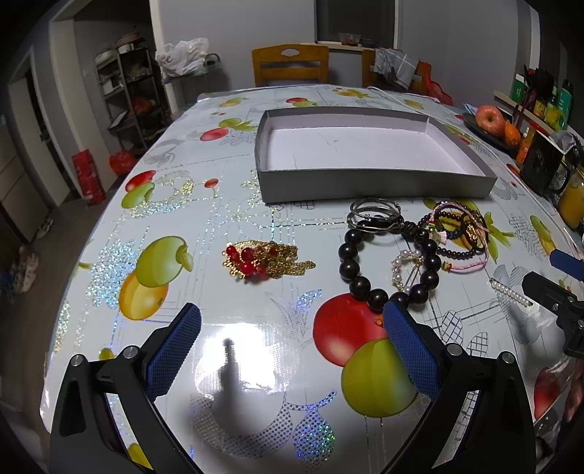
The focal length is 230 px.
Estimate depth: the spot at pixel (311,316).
141 millimetres.
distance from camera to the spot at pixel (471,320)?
124 millimetres.
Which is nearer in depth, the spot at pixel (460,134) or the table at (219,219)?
The table at (219,219).
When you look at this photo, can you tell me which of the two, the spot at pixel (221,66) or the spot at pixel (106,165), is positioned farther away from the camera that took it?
The spot at pixel (106,165).
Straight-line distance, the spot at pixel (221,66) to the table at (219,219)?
1341 millimetres.
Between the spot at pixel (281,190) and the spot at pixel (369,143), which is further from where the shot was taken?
The spot at pixel (369,143).
